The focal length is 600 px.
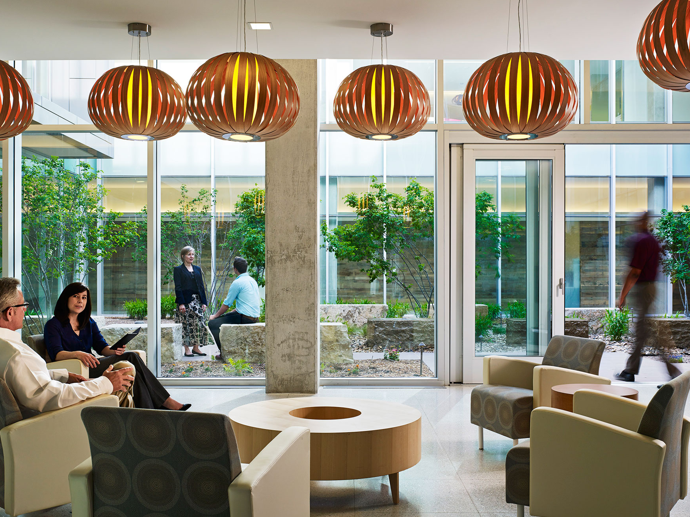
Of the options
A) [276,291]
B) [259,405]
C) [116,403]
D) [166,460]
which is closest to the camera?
[166,460]

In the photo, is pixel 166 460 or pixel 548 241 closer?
pixel 166 460

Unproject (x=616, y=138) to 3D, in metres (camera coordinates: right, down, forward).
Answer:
(3.04, -1.34, 6.61)

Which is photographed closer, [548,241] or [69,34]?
[69,34]

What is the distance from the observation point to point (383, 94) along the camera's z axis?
3614 mm

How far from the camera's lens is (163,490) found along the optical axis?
2.10m

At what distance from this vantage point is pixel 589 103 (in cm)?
667

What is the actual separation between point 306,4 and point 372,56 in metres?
1.12

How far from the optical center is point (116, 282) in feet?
22.4

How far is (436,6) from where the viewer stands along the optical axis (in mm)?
3895

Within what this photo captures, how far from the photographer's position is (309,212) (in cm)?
621

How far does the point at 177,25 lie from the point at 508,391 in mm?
3559

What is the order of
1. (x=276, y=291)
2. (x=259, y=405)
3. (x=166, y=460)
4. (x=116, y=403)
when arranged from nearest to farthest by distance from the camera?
(x=166, y=460) → (x=116, y=403) → (x=259, y=405) → (x=276, y=291)

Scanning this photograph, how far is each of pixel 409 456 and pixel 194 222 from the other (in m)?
4.26

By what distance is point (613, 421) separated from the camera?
3149mm

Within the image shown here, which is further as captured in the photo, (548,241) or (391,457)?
(548,241)

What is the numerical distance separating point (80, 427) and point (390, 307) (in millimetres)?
4211

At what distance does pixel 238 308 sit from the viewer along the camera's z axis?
6.76 m

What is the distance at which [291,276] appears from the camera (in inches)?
246

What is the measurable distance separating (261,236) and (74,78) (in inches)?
108

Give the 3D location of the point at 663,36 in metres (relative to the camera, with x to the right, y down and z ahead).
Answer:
(1.36, -0.95, 2.50)

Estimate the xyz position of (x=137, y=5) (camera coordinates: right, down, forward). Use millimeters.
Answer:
(-1368, -1675, 3967)

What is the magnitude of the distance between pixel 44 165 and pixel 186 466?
5858 millimetres
